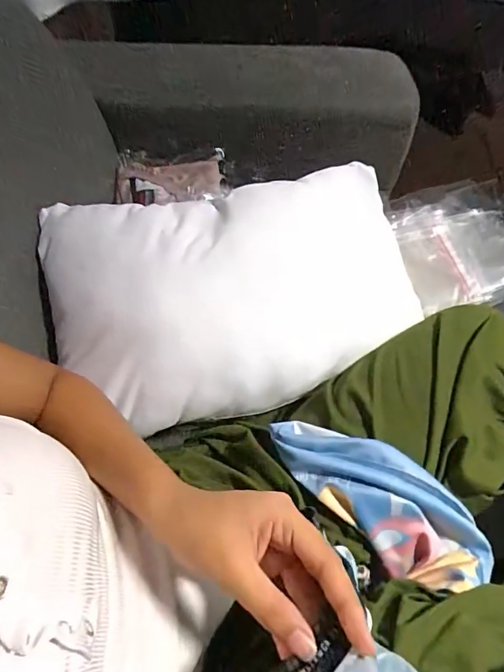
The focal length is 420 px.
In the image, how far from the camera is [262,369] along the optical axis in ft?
1.506

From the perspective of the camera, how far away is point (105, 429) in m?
0.328

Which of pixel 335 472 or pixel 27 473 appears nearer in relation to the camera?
pixel 27 473

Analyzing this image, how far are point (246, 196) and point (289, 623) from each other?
1.435 feet

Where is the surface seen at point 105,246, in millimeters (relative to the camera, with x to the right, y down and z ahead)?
(-157, -96, 450)

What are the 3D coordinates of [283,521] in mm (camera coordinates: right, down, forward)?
(17, 104, 234)

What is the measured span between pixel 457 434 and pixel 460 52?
0.650m

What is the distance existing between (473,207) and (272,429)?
1.659 feet

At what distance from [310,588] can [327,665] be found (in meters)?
0.040

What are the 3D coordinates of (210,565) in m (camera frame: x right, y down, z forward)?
(-0.023, 0.125, 0.228)

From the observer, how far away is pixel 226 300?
1.389 ft

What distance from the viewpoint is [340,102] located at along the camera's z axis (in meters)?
0.647

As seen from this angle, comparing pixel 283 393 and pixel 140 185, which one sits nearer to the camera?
pixel 283 393

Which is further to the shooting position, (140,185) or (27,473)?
(140,185)

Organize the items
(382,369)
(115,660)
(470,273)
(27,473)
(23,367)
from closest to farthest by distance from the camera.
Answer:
(27,473), (115,660), (23,367), (382,369), (470,273)

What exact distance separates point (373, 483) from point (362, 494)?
15 millimetres

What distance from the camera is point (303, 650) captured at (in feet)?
0.695

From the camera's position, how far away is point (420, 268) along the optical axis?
63.5cm

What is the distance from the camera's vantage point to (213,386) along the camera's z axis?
0.448 meters

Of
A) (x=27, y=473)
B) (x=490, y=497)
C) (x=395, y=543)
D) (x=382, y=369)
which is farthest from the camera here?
(x=382, y=369)

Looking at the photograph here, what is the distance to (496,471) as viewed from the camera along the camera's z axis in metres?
0.421

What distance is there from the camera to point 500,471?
0.422 m

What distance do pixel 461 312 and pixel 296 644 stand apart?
1.306ft
